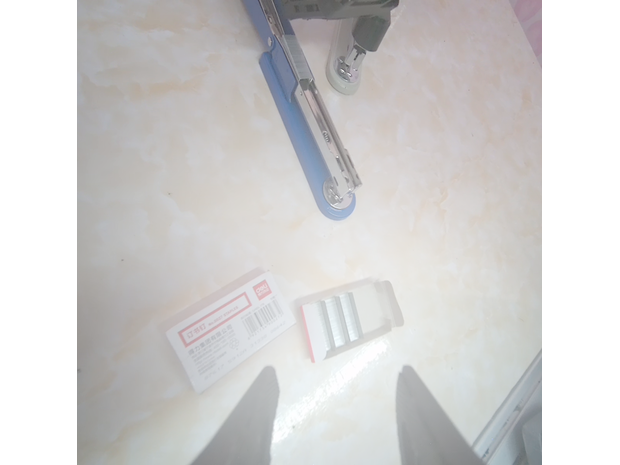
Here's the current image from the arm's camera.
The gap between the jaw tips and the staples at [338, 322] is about 0.114 metres.
